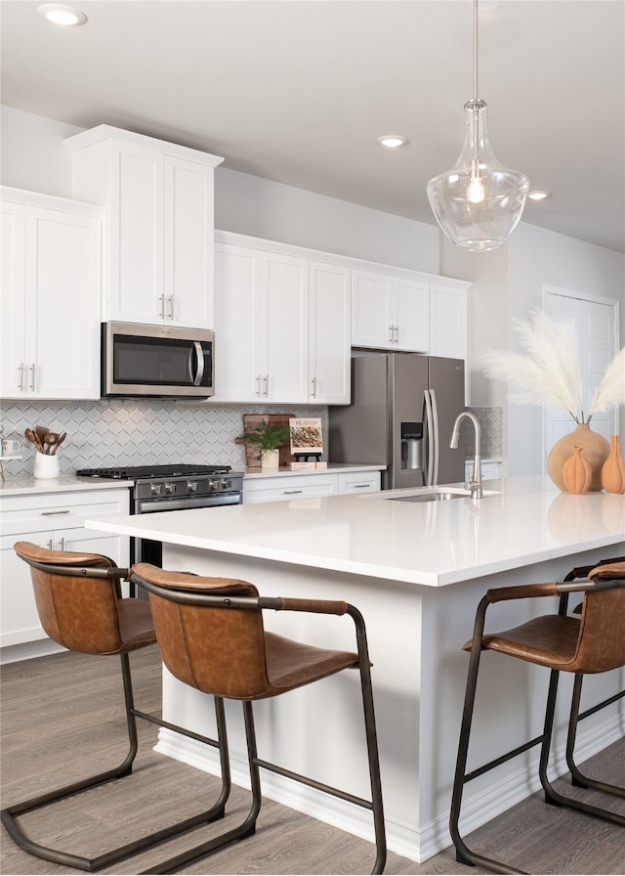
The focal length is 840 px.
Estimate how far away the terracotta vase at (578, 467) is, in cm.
373.6
